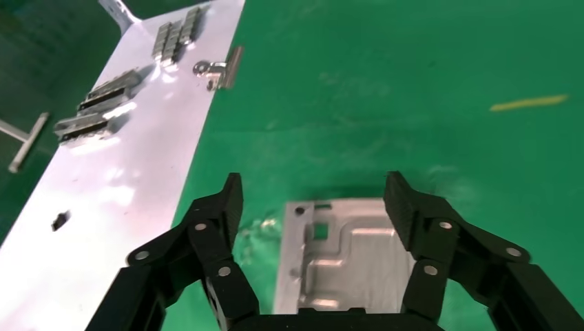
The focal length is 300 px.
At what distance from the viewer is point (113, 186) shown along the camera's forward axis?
55.7 cm

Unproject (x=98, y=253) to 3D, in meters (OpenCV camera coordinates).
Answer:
(-0.324, 0.141, 0.497)

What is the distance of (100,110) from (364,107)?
24.48 inches

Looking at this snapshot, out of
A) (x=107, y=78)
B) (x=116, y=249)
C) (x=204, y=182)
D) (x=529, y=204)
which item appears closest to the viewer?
(x=529, y=204)

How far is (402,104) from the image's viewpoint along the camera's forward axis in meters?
0.285

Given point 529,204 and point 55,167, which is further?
point 55,167

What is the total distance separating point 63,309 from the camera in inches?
18.47

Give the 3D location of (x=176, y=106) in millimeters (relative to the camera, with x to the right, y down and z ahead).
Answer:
(-234, -126, 603)

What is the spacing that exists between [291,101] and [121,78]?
53.3 cm

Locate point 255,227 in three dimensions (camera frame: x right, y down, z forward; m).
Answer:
(-0.035, 0.054, 0.279)

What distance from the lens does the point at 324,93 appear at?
323 mm

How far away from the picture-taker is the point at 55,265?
1.695 feet

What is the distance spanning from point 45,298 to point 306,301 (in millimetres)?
506

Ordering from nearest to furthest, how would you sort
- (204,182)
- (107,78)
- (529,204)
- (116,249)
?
1. (529,204)
2. (204,182)
3. (116,249)
4. (107,78)

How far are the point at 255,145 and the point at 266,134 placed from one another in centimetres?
1.7

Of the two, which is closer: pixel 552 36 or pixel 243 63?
pixel 552 36

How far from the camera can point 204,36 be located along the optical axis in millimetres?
689

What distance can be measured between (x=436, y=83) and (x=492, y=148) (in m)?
0.084

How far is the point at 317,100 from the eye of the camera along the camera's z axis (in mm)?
321

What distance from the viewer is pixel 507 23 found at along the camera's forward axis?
0.292 m

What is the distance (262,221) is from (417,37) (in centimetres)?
25.4

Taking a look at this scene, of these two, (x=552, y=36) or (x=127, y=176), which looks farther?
(x=127, y=176)

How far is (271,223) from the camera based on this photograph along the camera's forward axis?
0.274m
